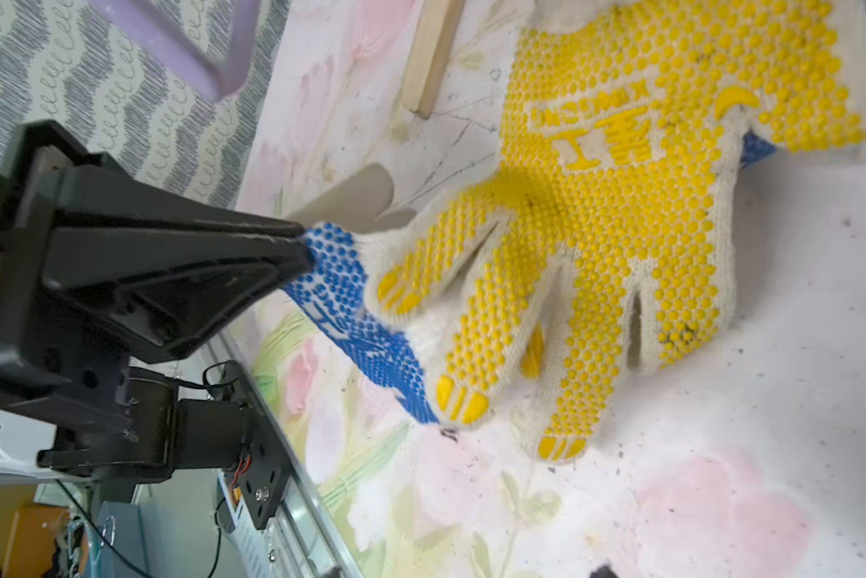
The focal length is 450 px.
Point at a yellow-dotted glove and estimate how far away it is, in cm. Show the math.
Location: (587, 235)
Endpoints: (515, 57), (733, 276)
Span in the image = sqrt((733 - 515)**2 + (276 - 57)**2) = 309 px
Actual span ~ 11.6 cm
Depth = focal length * actual span / span in the image = 450 * 11.6 / 309 = 16.9 cm
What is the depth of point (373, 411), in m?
0.328
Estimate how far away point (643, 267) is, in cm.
16.1
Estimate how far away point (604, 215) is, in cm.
16.8
